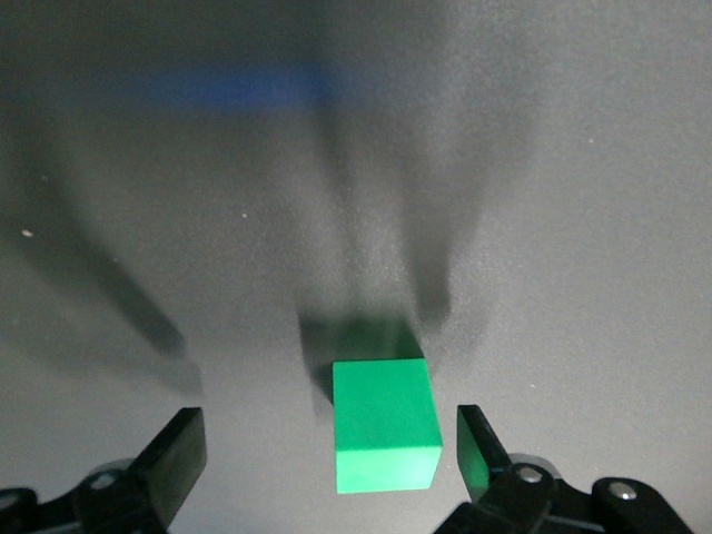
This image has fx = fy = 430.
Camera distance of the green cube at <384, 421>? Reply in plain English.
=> The depth of the green cube at <384, 421> is 14.4 centimetres.
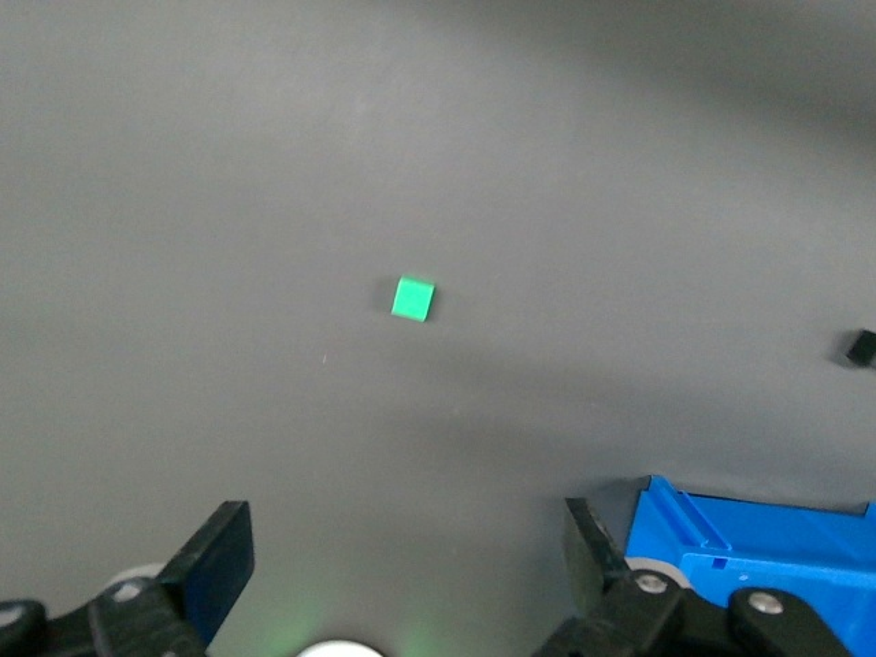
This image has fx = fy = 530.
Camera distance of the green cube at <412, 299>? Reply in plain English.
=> The depth of the green cube at <412, 299> is 54.5 centimetres.
